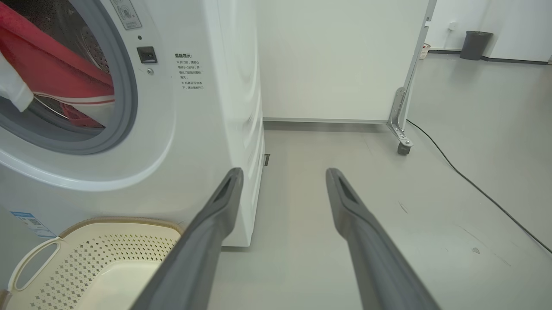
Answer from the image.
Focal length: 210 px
The width across the dark bin at pixel 474,43 works out to 0.219 metres.
Seen from the camera, the machine at pixel 207,129 lies at a depth of 0.317 metres.
The dark bin at pixel 474,43 has a depth from the camera of 2.043 metres.
